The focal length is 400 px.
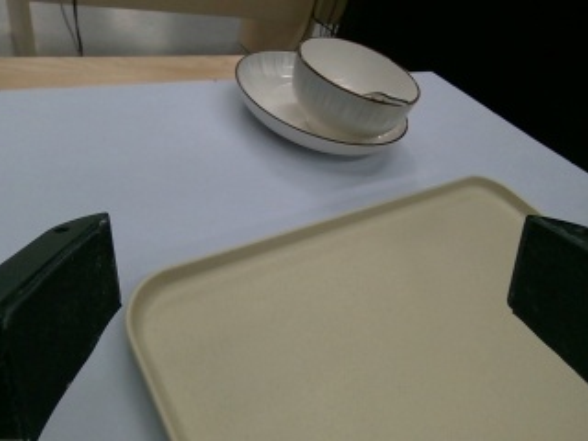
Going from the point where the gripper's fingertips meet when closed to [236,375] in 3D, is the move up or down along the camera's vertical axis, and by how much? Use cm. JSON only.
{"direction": "down", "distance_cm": 7.5}

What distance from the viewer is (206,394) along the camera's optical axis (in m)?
0.187

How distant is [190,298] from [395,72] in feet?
0.979

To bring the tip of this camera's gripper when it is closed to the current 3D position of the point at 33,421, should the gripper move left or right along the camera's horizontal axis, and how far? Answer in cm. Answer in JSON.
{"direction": "left", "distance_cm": 4.5}

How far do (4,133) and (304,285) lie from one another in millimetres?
238

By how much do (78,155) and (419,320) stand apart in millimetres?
263

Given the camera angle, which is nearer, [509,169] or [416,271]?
[416,271]

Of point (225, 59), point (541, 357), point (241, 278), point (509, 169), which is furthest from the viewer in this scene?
point (225, 59)

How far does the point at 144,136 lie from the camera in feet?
1.044

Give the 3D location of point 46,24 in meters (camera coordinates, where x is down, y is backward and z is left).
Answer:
(-0.744, -1.453, 0.939)

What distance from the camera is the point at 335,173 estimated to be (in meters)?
0.362

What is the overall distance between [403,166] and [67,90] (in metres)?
0.320

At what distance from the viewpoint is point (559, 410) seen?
0.244 m

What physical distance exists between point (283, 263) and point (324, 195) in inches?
3.75

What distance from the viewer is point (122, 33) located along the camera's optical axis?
1920mm

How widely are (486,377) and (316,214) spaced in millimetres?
155

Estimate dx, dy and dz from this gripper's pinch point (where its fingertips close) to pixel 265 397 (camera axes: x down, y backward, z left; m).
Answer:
(0.085, -0.083, 0.018)

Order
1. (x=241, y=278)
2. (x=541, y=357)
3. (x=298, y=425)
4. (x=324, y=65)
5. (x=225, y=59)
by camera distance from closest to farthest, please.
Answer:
(x=298, y=425)
(x=241, y=278)
(x=541, y=357)
(x=324, y=65)
(x=225, y=59)

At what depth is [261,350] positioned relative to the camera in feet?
0.694

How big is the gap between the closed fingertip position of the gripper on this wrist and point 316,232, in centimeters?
17.2

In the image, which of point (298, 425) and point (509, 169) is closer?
point (298, 425)

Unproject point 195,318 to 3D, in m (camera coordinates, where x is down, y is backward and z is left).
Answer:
(0.053, -0.211, 0.053)

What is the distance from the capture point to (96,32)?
6.092 feet

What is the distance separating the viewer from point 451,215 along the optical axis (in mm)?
361

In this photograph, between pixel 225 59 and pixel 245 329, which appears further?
pixel 225 59

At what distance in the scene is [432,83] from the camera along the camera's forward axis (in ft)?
2.003

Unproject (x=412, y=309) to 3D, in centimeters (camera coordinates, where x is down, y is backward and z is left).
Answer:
(5.9, -26.7, -7.8)
